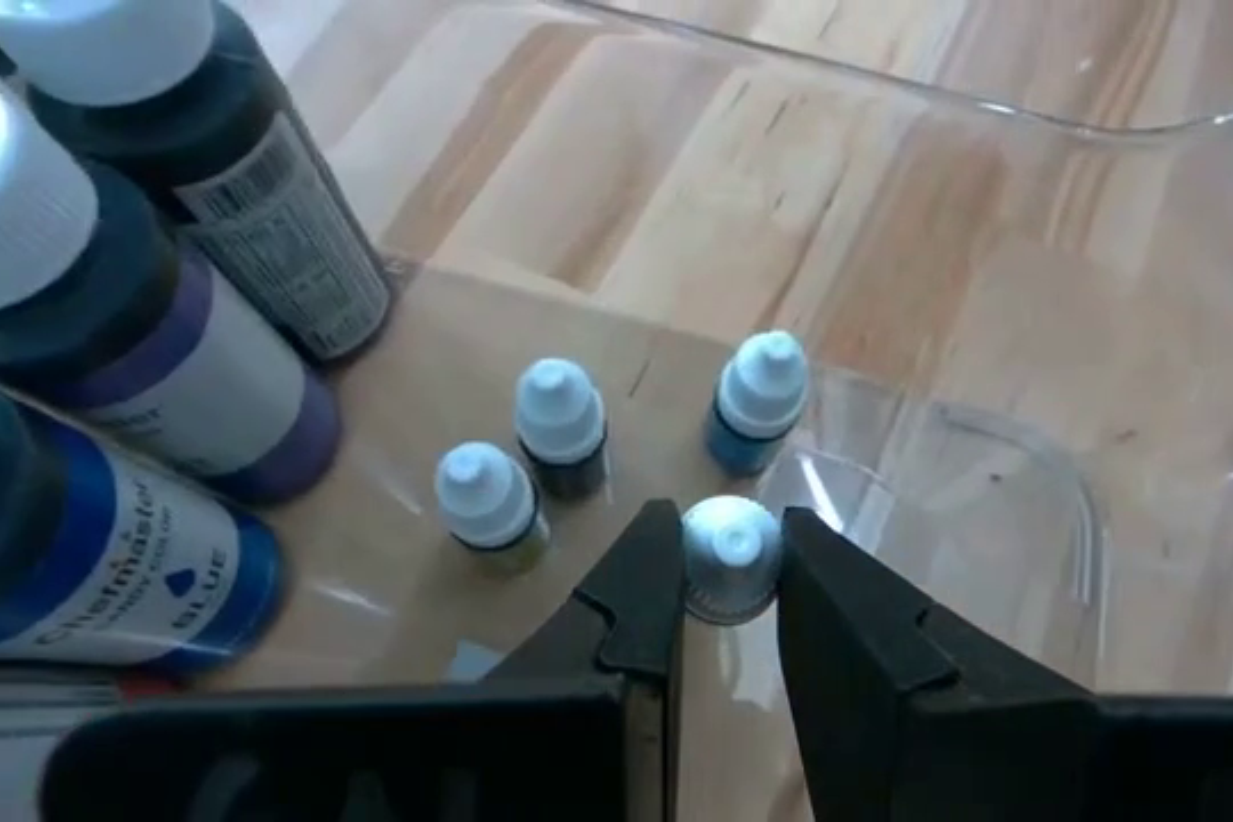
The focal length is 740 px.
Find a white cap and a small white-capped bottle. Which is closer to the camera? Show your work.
White cap: at (106, 53), depth ≈ 10.2 cm
Small white-capped bottle: at (496, 524), depth ≈ 13.6 cm
Compare the depths: 10.2 < 13.6
Closer to the camera: white cap
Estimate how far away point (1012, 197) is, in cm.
21.6
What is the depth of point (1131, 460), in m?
0.19
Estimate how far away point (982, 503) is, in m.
0.18
